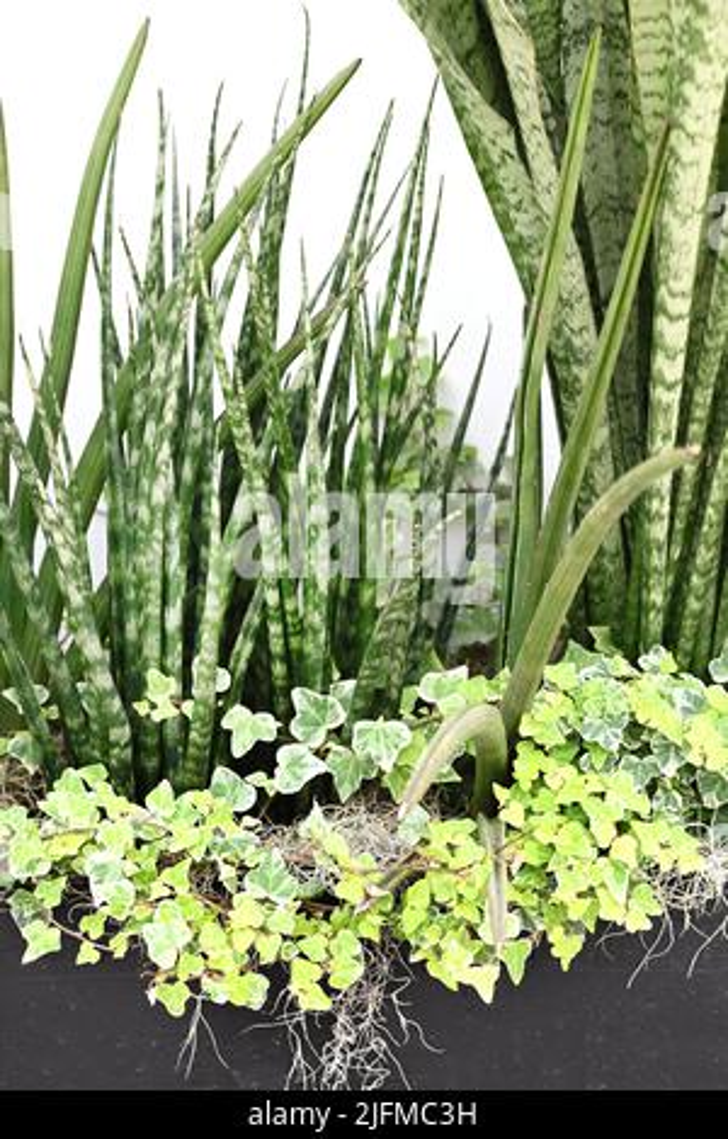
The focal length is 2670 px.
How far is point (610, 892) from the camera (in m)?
1.782
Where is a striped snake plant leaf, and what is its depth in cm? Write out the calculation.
Position in the image: (539, 363)
Edges: (510, 659), (598, 37)
Apparent span = sqrt((598 - 510)^2 + (659 - 37)^2) = 628 px
Actual span: about 43.5 cm
Depth = focal length * actual span / apparent span = 2670 * 43.5 / 628 = 184.9 cm
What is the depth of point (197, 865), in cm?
184.9
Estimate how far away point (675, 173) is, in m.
1.786
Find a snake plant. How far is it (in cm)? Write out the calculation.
Position in the image: (549, 530)
Edges: (476, 814), (600, 42)
Apparent span = sqrt((600 - 476)^2 + (814 - 42)^2) = 782 px
Actual span: about 51.2 cm
Depth = focal length * actual span / apparent span = 2670 * 51.2 / 782 = 174.8 cm
